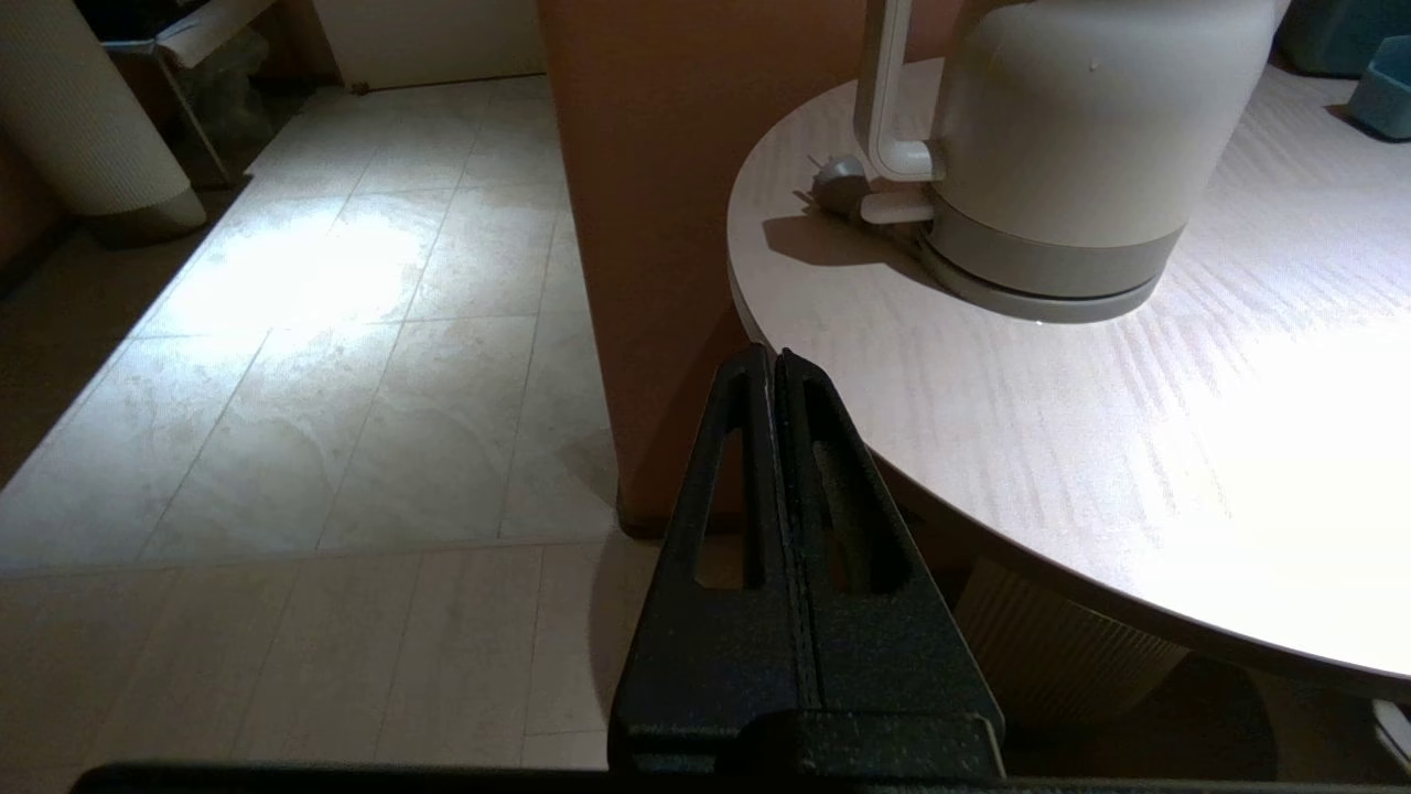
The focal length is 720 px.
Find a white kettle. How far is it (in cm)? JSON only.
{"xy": [1095, 86], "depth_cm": 31.5}
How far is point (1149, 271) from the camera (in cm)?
38.0
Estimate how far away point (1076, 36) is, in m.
0.31
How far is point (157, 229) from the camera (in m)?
1.96
